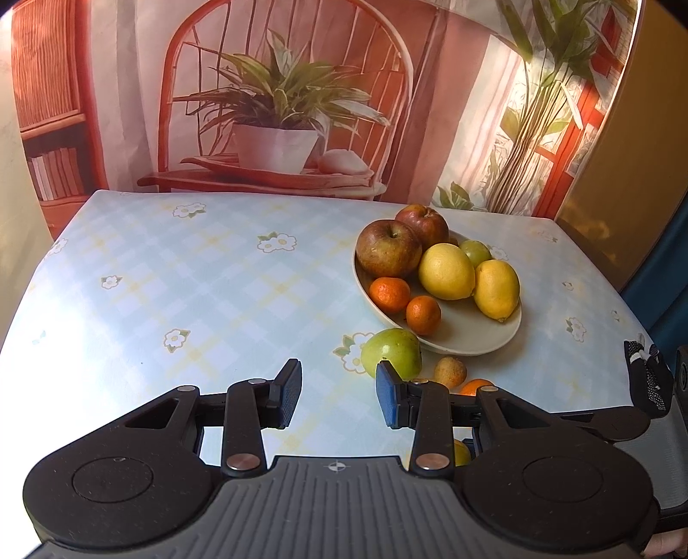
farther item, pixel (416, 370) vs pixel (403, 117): Pixel (403, 117)
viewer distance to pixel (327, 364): 24.1 cm
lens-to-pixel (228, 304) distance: 26.3 cm
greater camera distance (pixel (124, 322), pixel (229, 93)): Pixel (229, 93)
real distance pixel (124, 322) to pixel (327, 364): 17.6 cm
